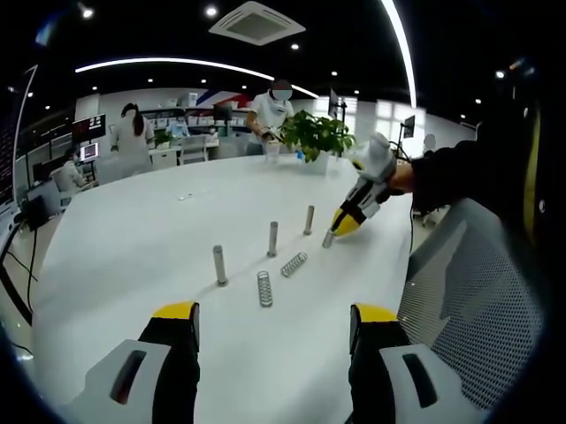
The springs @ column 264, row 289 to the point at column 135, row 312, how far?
About 175 millimeters.
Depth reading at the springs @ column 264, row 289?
About 226 millimeters.
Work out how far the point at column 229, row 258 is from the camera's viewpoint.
About 284 millimeters.
